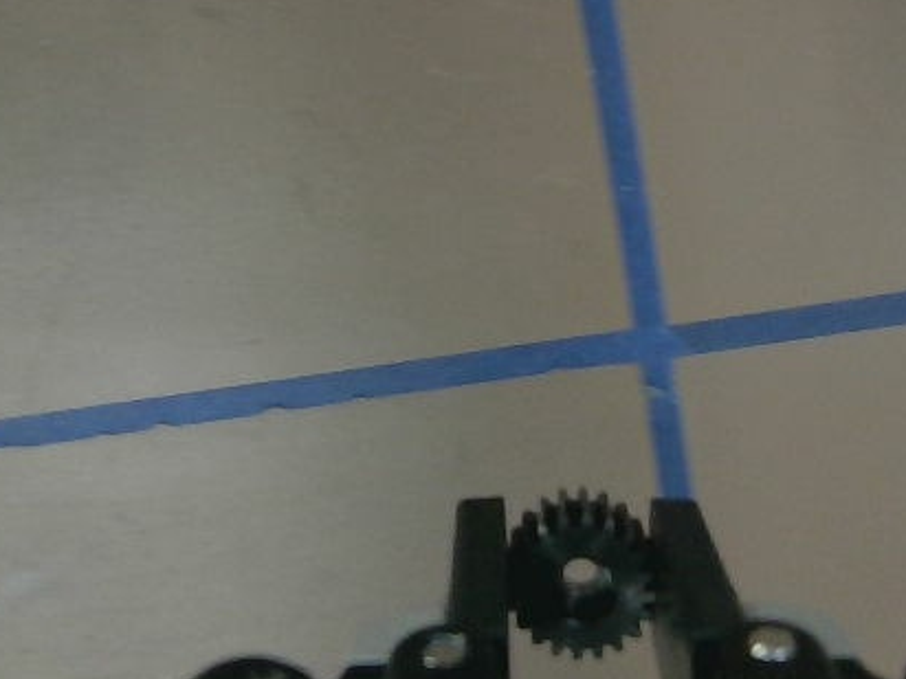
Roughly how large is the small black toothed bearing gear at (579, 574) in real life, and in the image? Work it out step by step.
Real span ≈ 2.0 cm
Edge pixels: (574, 498), (585, 649)
Span in pixels = √((585 − 574)² + (649 − 498)²) = 151 px
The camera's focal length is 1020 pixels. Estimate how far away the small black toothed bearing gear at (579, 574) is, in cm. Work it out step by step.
Distance = focal length × real span ÷ span in pixels = 1020 × 2.0 ÷ 151 = 13.5 cm
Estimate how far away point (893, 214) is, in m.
0.30
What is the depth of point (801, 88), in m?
0.29
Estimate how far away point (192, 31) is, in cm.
29.5
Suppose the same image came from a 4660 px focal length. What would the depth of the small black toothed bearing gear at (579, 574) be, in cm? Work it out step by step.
Distance = focal length × real span ÷ span in pixels = 4660 × 2.0 ÷ 151 = 61.7 cm
